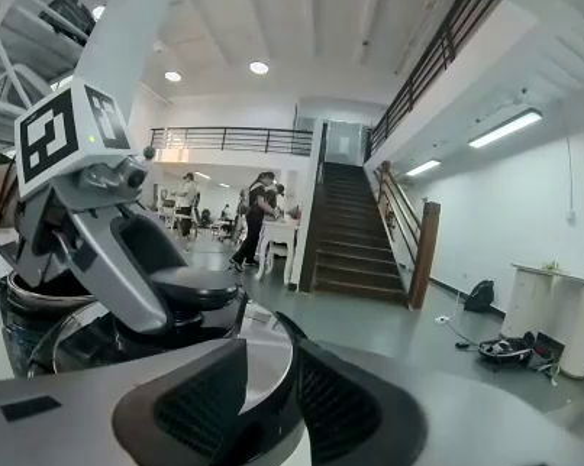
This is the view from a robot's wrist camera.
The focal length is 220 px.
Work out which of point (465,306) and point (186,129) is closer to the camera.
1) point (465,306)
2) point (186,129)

1

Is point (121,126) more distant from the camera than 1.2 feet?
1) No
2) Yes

1

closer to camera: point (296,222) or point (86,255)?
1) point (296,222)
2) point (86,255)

2

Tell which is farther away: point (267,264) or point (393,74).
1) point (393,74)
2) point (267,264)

1

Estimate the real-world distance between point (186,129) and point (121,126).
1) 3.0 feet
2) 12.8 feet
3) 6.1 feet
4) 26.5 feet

4

